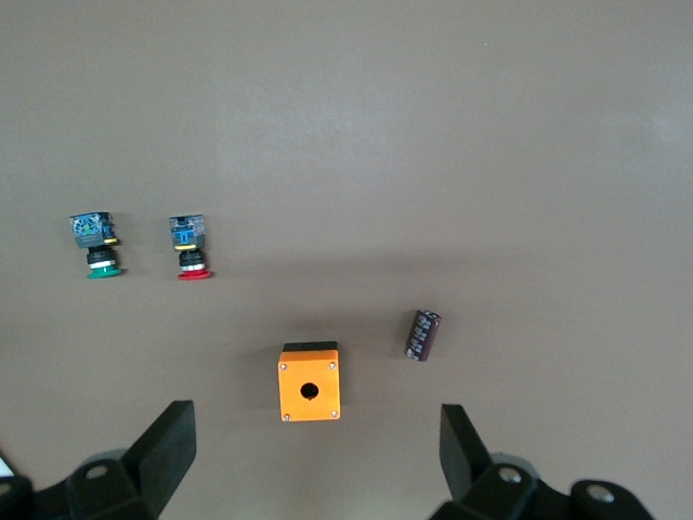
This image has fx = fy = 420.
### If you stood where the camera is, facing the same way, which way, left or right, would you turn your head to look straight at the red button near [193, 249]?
left

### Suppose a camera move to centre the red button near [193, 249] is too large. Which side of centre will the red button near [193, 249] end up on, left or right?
right

